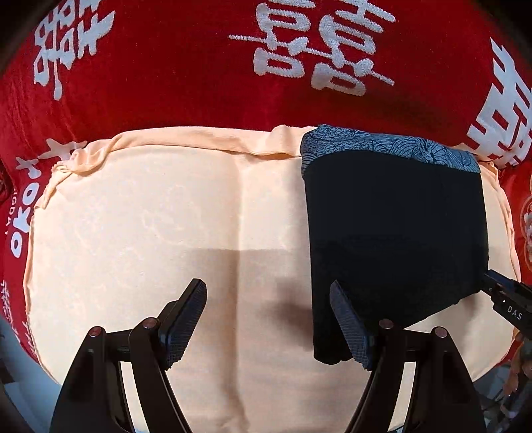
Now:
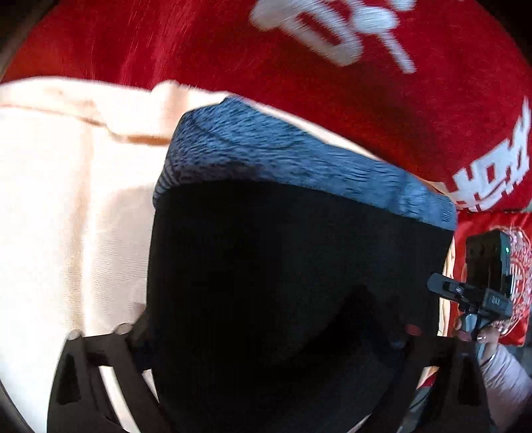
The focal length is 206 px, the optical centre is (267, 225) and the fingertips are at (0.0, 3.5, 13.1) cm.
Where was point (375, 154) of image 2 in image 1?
[399, 134]
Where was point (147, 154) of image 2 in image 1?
[276, 164]
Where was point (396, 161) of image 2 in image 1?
[415, 134]
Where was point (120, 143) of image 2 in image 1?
[255, 162]
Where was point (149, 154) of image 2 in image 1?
[278, 164]
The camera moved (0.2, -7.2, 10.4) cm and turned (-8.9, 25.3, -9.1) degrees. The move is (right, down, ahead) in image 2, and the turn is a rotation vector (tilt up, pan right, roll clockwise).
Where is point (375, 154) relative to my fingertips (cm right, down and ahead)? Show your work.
Same point in image 1: (399, 134)
Lens distortion: too large to triangulate
Depth ≈ 18.8 cm
Right of the camera ≈ 11.4 cm
Down from the camera ≈ -7.6 cm
From the fingertips = (right, down, depth) - fingertips = (11.4, -7.6, 18.8) - (0.0, 3.5, 13.1) = (11.4, -11.1, 5.7) cm
If I closed now, would that point be between the fingertips? no
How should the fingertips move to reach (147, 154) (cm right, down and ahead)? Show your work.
Same point in image 1: (276, 164)
Lens distortion: too large to triangulate
Depth ≈ 11.8 cm
Right of the camera ≈ -8.3 cm
Down from the camera ≈ -4.9 cm
From the fingertips = (right, down, depth) - fingertips = (-8.3, -4.9, 11.8) - (0.0, 3.5, 13.1) = (-8.3, -8.4, -1.3) cm
If I closed now, would that point be between the fingertips? no
